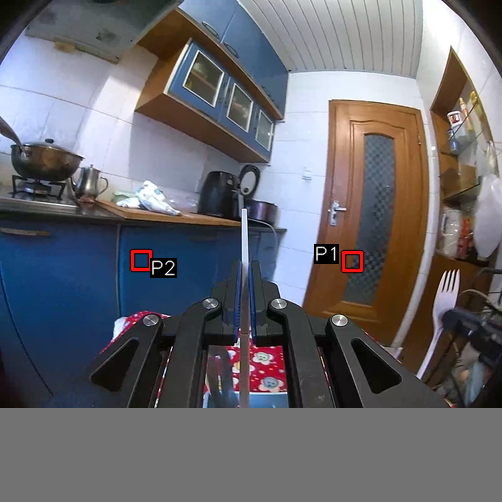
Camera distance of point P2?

51.8 cm

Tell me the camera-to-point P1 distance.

121.9 cm

